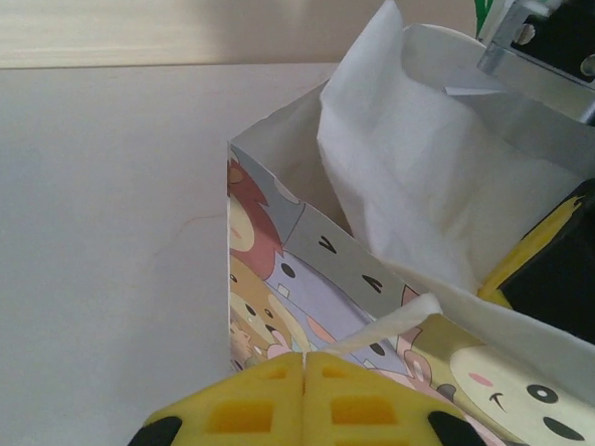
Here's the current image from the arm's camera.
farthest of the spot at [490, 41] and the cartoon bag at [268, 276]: The cartoon bag at [268, 276].
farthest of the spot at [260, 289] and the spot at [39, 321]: The spot at [39, 321].
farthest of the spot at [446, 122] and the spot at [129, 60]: The spot at [129, 60].
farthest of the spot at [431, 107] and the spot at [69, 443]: The spot at [69, 443].
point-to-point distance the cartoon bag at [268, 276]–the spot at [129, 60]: 53.5 cm.
